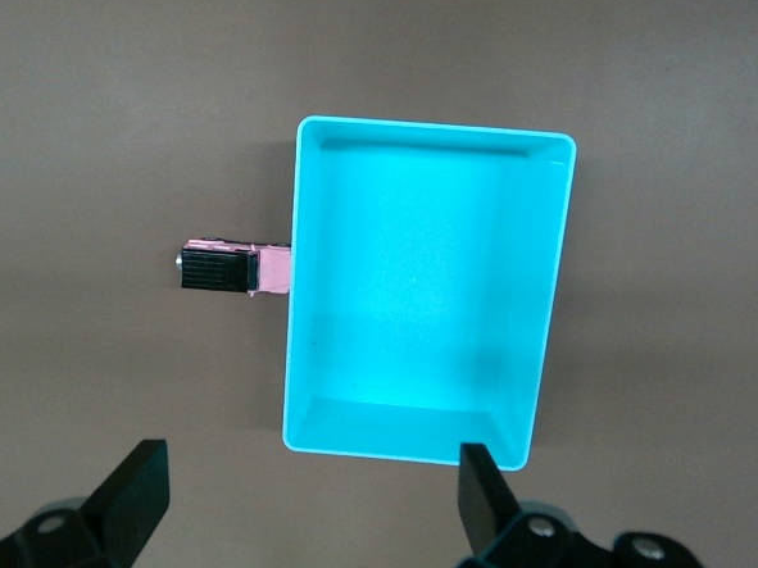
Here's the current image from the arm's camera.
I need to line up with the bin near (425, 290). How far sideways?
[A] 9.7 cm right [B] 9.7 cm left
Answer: [A] 9.7 cm right
